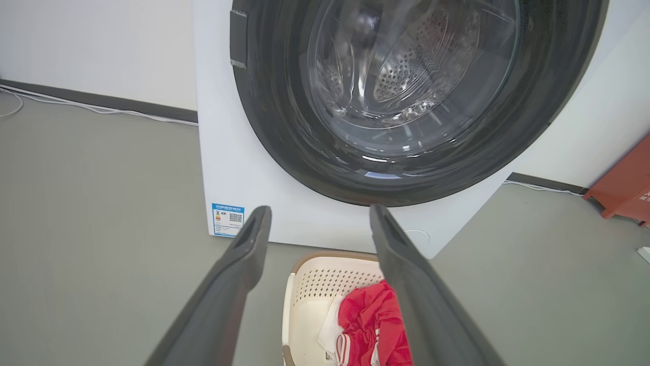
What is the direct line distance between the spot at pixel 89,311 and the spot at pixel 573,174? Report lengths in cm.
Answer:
Roughly 174.4 centimetres.
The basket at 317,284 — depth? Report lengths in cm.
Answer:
Roughly 52.5 centimetres.
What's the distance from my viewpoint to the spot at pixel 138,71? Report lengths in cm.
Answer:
Roughly 86.0 centimetres.
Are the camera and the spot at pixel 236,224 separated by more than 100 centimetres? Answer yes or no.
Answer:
No.
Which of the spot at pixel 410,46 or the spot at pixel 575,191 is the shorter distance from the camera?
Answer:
The spot at pixel 410,46.
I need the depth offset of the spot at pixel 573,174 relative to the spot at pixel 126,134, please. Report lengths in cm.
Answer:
Roughly 27.0 centimetres.
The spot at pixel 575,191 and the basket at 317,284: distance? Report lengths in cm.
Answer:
Roughly 139.6 centimetres.
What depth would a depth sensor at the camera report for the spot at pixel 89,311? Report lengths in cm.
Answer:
Roughly 44.3 centimetres.
